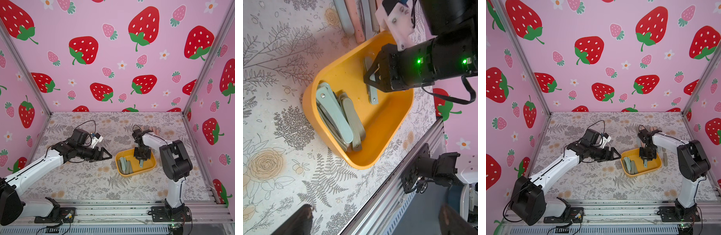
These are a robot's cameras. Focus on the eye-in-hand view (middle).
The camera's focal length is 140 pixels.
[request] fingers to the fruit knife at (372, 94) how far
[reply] The gap is 26 cm.
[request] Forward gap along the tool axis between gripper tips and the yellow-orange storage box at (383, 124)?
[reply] Looks like 23 cm.
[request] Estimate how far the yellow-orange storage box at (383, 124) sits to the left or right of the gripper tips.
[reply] Looks like 1 cm to the right.
